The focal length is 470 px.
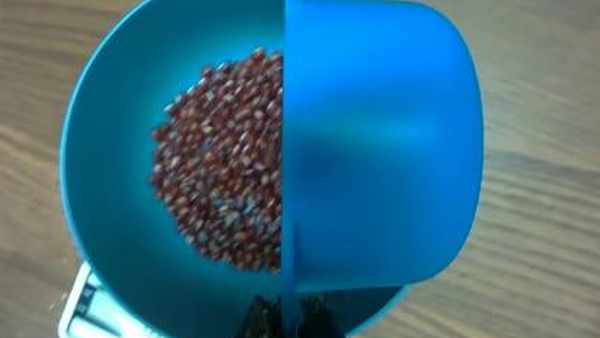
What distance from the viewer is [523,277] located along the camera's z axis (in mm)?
287

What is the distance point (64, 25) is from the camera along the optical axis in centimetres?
31.4

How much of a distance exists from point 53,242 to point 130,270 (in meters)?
0.122

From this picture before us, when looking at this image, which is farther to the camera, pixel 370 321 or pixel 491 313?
pixel 491 313

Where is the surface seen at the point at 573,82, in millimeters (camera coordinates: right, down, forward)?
(170, -54, 290)

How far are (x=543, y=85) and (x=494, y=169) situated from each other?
0.203ft

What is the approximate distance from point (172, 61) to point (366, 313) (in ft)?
0.514

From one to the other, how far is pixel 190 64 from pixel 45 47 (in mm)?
130

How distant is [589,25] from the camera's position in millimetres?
291

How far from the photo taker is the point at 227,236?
10.02 inches

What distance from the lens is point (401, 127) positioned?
0.094 m

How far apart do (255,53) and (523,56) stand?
0.169 meters

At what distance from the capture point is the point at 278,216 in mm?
251

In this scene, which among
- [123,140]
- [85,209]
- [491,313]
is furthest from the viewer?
[491,313]

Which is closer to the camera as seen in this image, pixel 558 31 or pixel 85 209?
pixel 85 209

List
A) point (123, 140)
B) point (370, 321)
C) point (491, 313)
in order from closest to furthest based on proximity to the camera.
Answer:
point (370, 321) < point (123, 140) < point (491, 313)

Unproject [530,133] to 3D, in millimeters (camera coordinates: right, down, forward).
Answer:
(143, -22, 291)

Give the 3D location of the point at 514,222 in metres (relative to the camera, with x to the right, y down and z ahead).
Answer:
(0.132, 0.032, 0.289)

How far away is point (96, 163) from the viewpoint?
223 millimetres

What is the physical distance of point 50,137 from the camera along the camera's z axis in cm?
31.1

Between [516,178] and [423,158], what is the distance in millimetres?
224

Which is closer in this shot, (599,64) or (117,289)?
(117,289)

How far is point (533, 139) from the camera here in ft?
0.953
